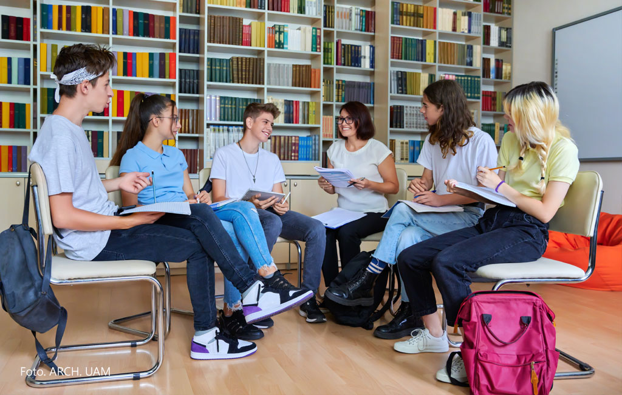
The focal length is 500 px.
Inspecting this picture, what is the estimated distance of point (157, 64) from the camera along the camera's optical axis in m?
4.11

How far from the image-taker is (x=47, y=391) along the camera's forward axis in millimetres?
1683

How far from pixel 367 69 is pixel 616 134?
218 cm

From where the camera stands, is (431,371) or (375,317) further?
(375,317)

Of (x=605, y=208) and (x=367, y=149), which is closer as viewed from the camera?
(x=367, y=149)

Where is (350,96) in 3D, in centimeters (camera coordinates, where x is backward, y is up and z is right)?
(-477, 96, 38)

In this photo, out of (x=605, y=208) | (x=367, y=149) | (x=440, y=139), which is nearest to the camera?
(x=440, y=139)

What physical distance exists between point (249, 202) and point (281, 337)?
0.64m

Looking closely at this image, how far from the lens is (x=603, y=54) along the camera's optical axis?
162 inches

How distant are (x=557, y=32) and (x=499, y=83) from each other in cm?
81

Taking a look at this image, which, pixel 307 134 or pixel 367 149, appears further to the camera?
pixel 307 134

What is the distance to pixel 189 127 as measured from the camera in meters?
4.28

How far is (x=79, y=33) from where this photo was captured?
3863 millimetres

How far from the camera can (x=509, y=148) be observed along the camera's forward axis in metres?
2.04

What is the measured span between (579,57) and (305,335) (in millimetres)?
3589

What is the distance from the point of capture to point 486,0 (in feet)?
16.7

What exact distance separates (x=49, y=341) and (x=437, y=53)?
412 cm

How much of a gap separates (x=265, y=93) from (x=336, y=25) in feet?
3.18

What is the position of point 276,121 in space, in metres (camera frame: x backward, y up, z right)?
(-4.51, 0.68, -0.31)

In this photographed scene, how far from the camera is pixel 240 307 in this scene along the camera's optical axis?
2.37 m

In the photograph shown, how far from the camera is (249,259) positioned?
2.34 meters

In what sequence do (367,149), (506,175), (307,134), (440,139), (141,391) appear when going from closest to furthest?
(141,391)
(506,175)
(440,139)
(367,149)
(307,134)

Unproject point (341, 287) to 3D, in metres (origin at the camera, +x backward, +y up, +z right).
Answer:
(-2.29, -0.41, 0.14)
